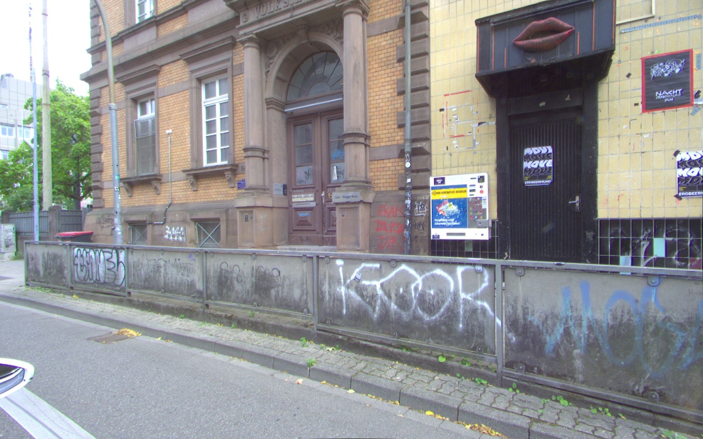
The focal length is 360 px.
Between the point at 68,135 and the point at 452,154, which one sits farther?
the point at 68,135

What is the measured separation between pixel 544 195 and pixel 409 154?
7.53ft

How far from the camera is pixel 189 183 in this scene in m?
9.81

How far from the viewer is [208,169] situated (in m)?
9.10

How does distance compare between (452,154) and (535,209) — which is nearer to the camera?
(535,209)

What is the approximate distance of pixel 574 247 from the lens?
5.65m

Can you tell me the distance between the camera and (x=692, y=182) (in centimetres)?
479

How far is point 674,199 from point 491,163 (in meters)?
2.45

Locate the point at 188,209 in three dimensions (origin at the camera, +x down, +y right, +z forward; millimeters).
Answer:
(-435, -4334, 9536)

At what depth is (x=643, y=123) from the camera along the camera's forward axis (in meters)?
5.06

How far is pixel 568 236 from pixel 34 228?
1806 centimetres

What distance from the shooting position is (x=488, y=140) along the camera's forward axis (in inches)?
238

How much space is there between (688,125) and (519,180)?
85.1 inches

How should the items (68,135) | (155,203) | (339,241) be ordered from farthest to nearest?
(68,135)
(155,203)
(339,241)

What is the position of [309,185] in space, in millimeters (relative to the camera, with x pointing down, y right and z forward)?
(-922, -1004, 8500)

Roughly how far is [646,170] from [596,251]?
1271 mm

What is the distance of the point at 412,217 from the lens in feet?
21.2

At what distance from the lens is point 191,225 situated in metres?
9.41

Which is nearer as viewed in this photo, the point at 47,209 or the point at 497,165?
the point at 497,165

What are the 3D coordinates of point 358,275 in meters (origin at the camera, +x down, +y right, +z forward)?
(0.52, 0.07, 3.93)

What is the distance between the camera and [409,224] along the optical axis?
6.42m

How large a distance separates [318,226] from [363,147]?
2.33m

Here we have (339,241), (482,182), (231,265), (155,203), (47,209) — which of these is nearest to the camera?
(231,265)
